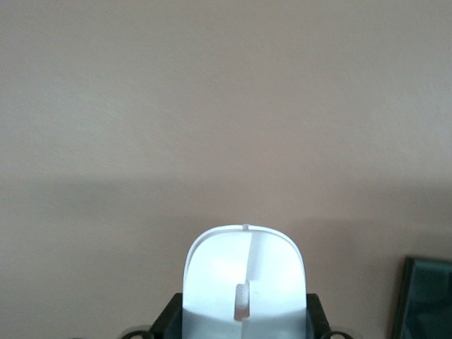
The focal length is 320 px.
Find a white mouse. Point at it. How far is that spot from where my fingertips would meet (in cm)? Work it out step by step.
Where the fingertips would meet: pixel (245, 320), depth ≈ 16.4 cm
White mouse: pixel (243, 315), depth ≈ 13.3 cm
Forward = object depth − fingertip depth = 13.3 − 16.4 = -3.1 cm
Right of the fingertips ≈ 0.1 cm
Down from the fingertips ≈ -1.4 cm
Total distance = √(forward² + right² + down²) = √((-3.1)² + 0.1² + (-1.4)²) = 3.4 cm
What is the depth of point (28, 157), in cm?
24.8
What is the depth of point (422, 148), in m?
0.230
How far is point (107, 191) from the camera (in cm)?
24.8
